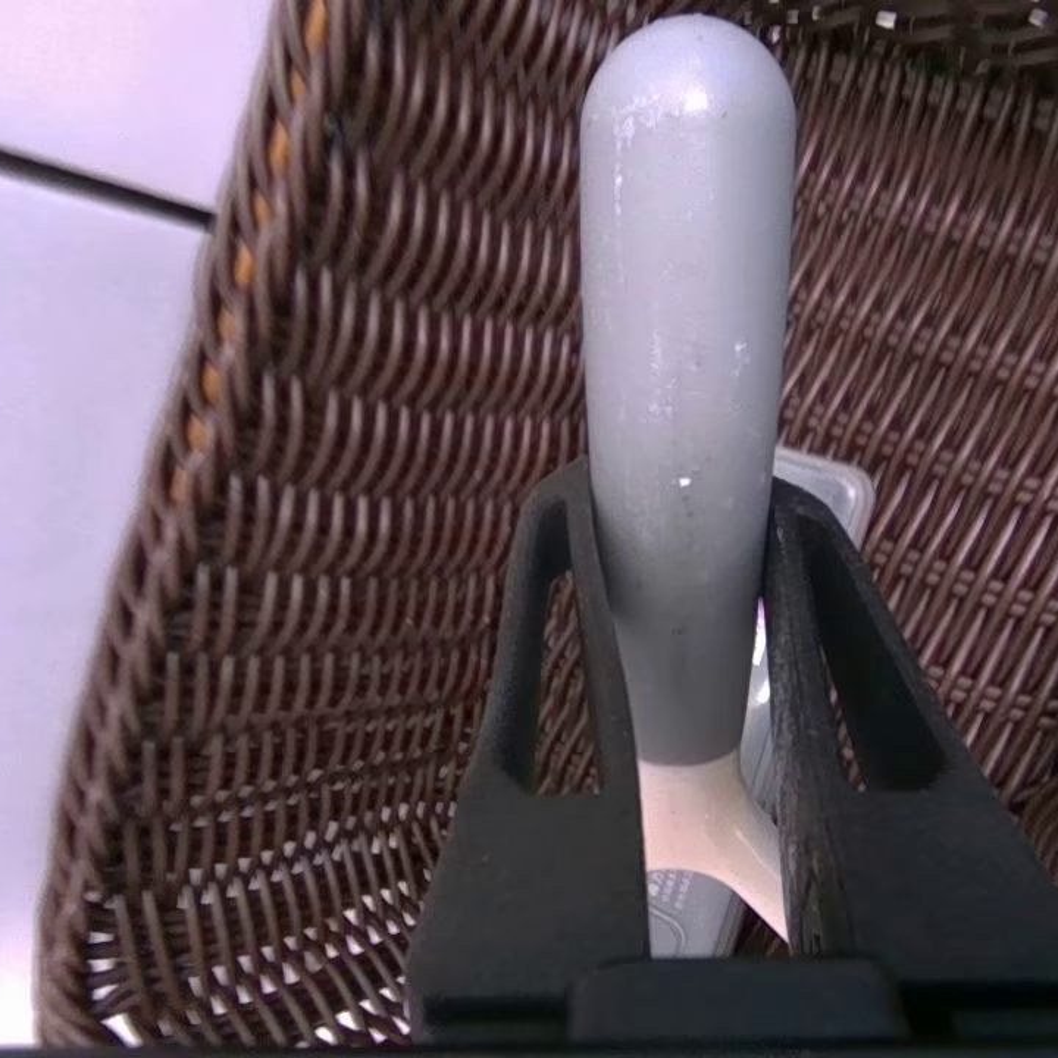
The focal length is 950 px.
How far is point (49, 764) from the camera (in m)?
0.192
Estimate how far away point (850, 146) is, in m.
0.208
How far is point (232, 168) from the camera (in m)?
0.160
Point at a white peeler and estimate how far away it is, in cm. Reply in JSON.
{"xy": [685, 296], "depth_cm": 9.8}
